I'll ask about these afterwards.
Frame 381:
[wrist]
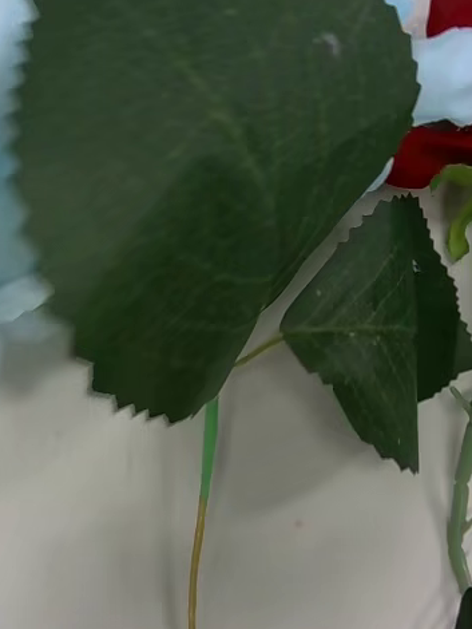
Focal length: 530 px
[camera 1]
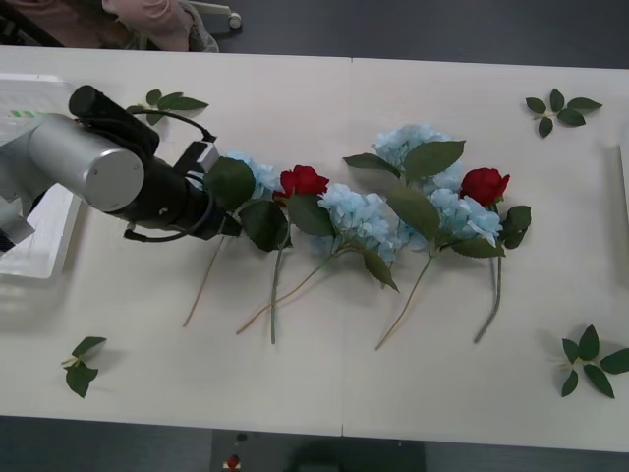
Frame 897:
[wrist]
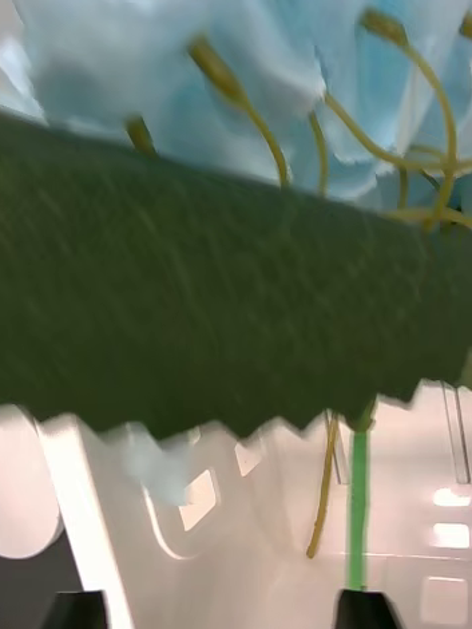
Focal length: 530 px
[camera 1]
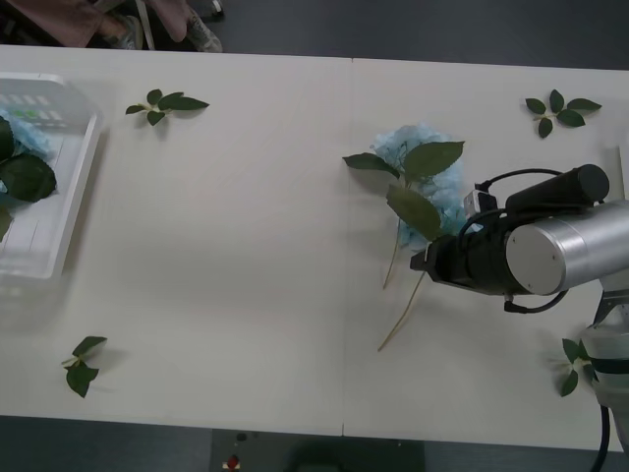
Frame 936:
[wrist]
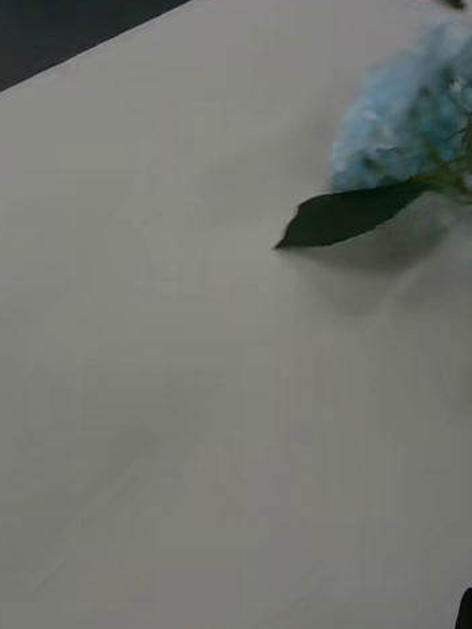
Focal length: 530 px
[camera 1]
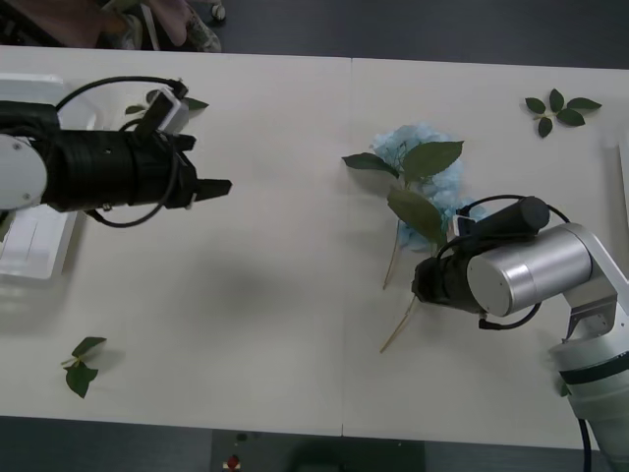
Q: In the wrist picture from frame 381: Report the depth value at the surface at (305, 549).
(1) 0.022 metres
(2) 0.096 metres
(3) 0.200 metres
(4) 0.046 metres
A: (3) 0.200 metres
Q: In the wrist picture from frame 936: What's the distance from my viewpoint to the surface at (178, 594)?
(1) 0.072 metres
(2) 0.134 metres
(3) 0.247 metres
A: (3) 0.247 metres
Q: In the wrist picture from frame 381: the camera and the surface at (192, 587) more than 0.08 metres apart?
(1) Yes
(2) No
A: (1) Yes
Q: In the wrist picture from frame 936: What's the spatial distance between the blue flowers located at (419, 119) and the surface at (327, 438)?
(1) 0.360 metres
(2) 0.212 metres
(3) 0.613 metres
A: (2) 0.212 metres
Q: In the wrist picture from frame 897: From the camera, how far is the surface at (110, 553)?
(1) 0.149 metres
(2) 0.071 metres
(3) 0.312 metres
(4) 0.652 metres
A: (1) 0.149 metres
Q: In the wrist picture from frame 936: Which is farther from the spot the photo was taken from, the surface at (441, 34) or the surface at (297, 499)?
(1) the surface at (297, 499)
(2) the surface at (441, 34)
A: (2) the surface at (441, 34)
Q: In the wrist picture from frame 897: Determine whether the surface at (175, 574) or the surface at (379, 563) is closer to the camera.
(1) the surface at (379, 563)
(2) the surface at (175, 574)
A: (2) the surface at (175, 574)
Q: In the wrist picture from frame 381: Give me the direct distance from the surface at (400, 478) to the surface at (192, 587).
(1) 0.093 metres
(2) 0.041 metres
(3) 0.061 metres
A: (1) 0.093 metres
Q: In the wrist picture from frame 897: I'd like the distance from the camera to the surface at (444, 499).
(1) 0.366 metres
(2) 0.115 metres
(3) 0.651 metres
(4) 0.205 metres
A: (4) 0.205 metres
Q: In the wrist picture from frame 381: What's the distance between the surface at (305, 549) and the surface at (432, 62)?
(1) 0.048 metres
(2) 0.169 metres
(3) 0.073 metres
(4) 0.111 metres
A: (2) 0.169 metres
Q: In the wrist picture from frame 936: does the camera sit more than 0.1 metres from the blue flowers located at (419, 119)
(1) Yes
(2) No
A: (1) Yes
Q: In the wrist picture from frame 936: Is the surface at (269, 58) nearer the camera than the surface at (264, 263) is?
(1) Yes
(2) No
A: (2) No
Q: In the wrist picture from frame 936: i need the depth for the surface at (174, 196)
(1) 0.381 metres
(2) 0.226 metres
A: (1) 0.381 metres
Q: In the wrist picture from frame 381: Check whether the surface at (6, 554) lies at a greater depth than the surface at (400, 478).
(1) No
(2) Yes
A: (1) No
